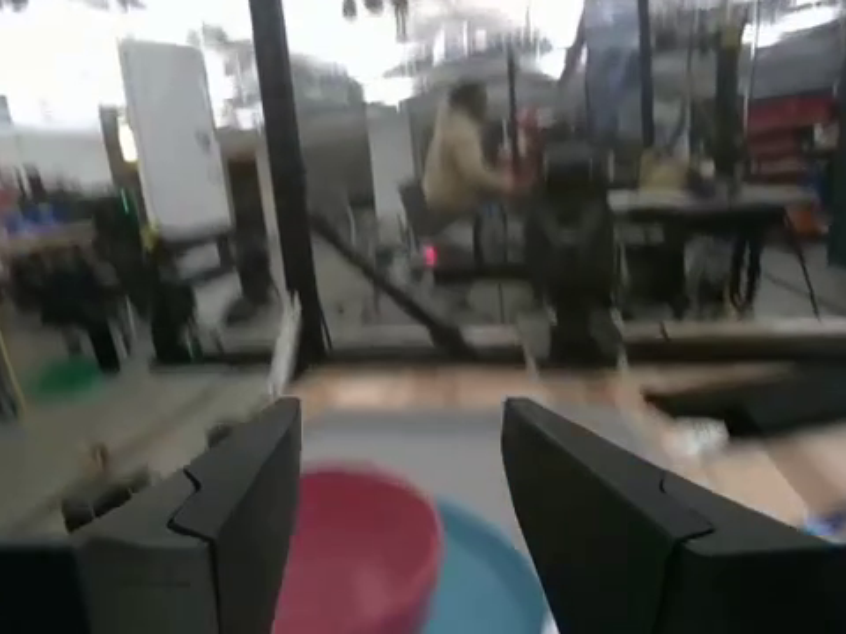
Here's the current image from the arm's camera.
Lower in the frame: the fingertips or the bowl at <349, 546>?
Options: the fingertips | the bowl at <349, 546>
the bowl at <349, 546>
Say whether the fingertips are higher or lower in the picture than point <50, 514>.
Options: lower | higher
higher
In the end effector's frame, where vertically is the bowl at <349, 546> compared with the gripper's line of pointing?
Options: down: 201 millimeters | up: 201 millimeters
down: 201 millimeters
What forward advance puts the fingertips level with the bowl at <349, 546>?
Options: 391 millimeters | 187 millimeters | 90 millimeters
187 millimeters
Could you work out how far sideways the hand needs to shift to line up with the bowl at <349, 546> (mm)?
left: 9 millimeters
